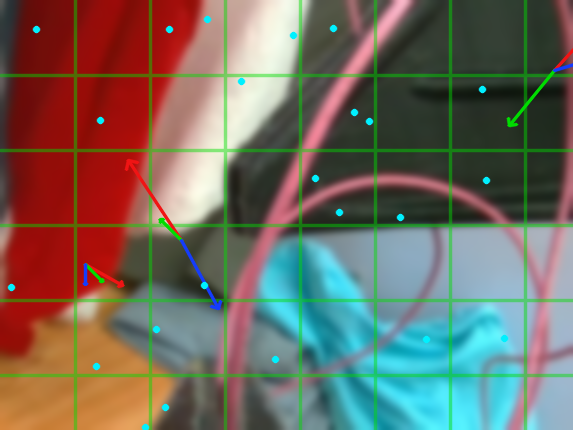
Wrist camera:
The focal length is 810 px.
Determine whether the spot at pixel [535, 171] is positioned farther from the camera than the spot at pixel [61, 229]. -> no
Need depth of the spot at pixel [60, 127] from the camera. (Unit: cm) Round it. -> 43 centimetres
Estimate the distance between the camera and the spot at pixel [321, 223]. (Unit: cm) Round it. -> 14 centimetres
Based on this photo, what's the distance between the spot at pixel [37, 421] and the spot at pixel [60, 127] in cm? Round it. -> 26 centimetres
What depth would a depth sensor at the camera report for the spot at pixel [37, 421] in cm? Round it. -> 58 centimetres
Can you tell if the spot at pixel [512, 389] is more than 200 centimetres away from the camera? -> no
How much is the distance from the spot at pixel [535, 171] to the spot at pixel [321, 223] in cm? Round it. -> 4 centimetres
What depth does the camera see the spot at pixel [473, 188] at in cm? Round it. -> 15 centimetres
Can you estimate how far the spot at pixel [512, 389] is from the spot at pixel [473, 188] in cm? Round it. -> 64 centimetres
